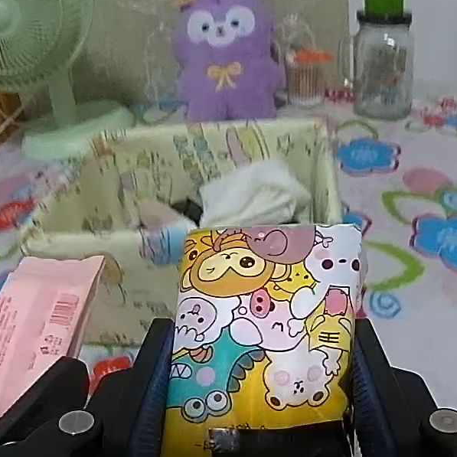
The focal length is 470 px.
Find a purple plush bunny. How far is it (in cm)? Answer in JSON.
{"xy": [232, 76], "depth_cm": 59.1}
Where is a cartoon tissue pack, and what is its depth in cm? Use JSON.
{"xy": [257, 395], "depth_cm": 9.8}
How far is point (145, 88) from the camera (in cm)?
74.0
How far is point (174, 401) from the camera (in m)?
0.100
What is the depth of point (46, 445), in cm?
6.9
